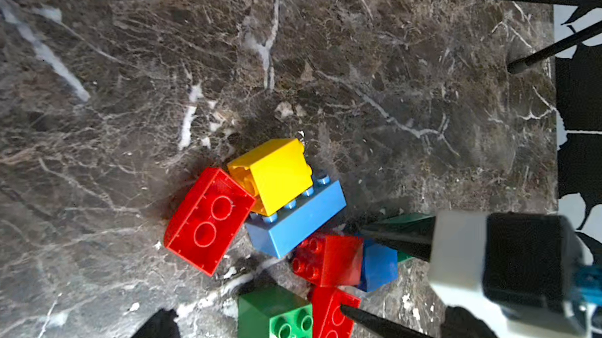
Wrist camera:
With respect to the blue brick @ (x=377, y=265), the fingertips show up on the left side of the frame.
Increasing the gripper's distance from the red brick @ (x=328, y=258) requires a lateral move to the left.
